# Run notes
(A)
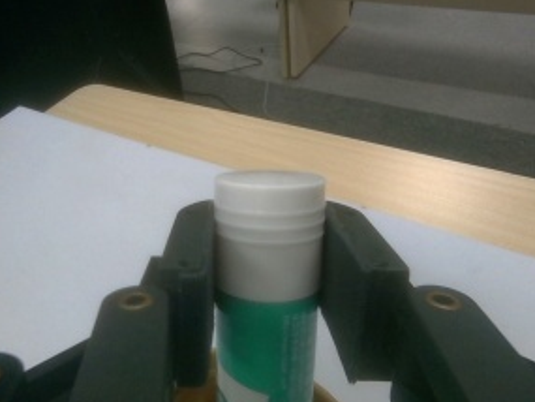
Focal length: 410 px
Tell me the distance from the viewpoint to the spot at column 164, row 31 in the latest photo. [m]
1.26

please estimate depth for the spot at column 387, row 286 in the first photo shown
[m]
0.07

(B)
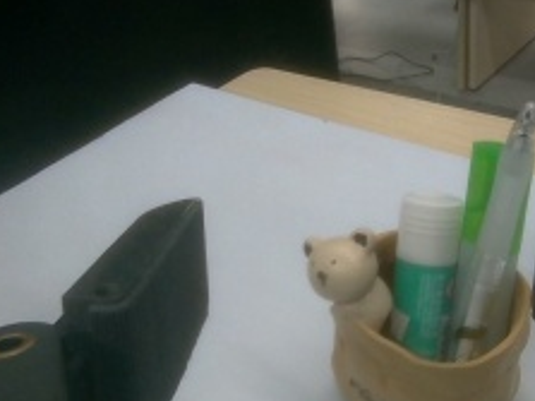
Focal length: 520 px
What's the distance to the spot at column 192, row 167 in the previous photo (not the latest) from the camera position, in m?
0.34

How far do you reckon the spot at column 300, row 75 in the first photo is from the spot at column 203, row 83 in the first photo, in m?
0.43

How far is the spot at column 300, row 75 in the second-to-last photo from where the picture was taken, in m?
1.79

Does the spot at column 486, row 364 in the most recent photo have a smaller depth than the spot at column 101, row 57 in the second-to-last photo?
yes

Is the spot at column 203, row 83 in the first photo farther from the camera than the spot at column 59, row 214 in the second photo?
yes

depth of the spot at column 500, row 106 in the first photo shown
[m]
1.56

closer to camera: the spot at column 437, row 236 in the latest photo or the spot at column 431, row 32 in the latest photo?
spot at column 437, row 236 in the latest photo

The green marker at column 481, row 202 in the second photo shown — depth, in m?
0.19

